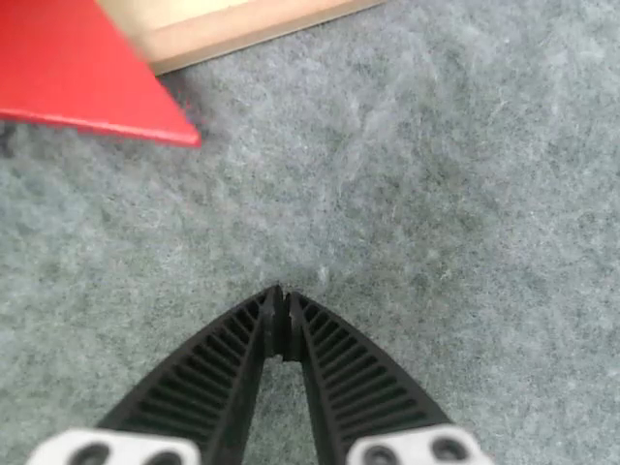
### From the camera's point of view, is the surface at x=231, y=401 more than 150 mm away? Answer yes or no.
no

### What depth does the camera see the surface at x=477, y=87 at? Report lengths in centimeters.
approx. 16.5 cm

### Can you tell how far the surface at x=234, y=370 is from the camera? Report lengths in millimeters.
approx. 97 mm

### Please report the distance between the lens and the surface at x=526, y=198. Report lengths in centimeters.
approx. 16.6 cm

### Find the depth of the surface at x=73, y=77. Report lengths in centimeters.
approx. 11.3 cm

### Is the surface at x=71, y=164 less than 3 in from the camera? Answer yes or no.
no

